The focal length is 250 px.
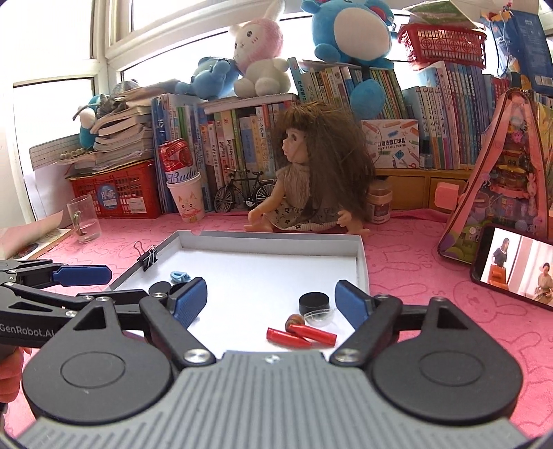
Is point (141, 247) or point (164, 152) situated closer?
point (141, 247)

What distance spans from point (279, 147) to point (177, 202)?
0.246 meters

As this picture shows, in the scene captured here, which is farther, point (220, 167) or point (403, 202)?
point (220, 167)

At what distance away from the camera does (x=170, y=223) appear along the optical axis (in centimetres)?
56.1

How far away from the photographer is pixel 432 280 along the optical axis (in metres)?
0.278

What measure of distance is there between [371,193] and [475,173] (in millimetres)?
197

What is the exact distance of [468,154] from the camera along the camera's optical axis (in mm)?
426

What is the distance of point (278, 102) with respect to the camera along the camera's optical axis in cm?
50.0

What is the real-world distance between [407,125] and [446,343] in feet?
1.566

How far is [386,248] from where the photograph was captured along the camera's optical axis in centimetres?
36.8

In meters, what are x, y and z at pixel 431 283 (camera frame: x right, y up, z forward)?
(0.199, -0.080, 0.274)

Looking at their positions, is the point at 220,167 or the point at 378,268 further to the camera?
the point at 220,167

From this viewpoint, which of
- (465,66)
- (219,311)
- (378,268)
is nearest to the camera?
(219,311)

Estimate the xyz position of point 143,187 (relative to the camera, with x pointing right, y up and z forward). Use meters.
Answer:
(-0.325, 0.083, 0.585)

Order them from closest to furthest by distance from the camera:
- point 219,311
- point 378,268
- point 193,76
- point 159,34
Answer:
point 219,311 < point 378,268 < point 193,76 < point 159,34

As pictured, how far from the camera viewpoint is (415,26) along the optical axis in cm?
36.3

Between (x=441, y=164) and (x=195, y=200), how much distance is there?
52.2 centimetres

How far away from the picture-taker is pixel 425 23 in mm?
348

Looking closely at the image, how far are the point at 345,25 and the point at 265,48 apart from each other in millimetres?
197

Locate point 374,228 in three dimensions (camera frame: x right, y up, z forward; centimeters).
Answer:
(17.9, -1.4, 43.5)

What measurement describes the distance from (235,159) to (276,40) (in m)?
0.309

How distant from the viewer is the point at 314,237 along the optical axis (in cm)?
36.5

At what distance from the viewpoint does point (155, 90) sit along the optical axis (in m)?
0.536
